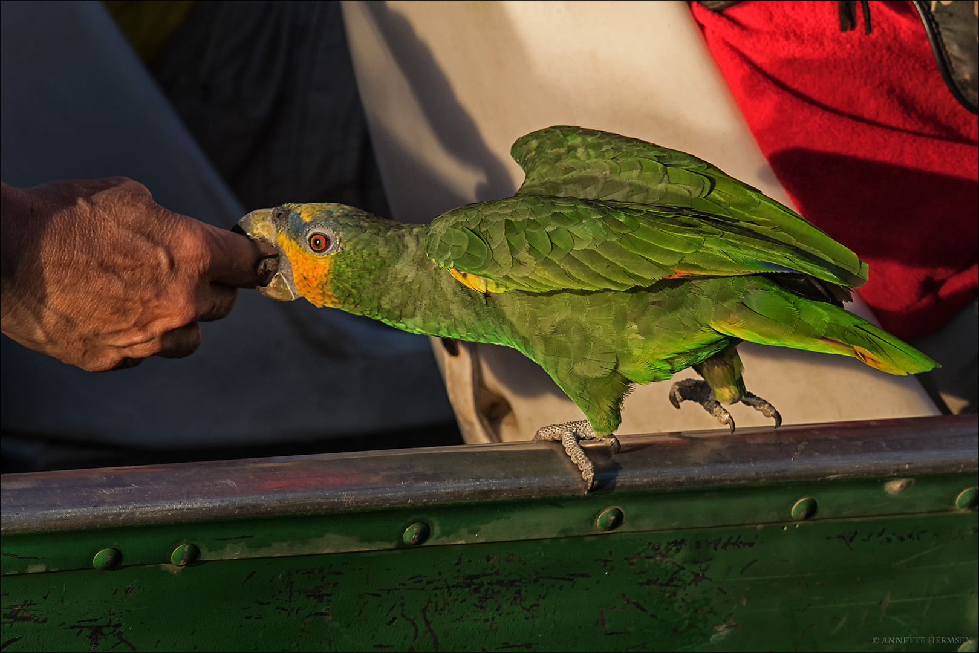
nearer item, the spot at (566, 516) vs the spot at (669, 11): the spot at (566, 516)
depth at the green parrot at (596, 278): 43.7 cm
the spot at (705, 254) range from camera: 42.5 cm
